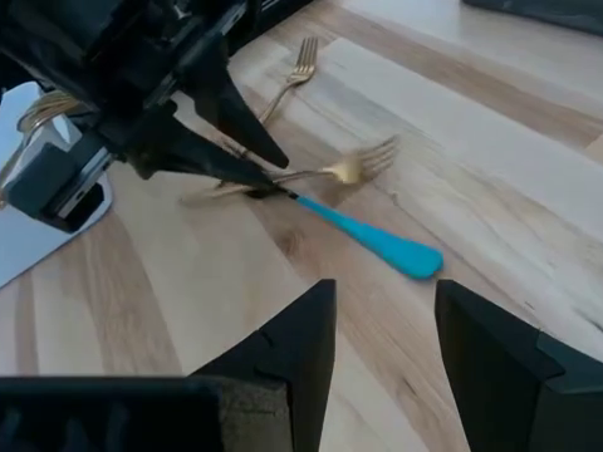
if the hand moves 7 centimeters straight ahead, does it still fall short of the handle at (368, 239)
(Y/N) Y
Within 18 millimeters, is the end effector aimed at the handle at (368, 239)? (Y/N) N
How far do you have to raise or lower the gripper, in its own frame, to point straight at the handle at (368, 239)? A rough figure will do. The gripper should go 4 centimeters down.
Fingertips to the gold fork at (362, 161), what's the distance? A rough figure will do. I'd put it at 20 centimeters.
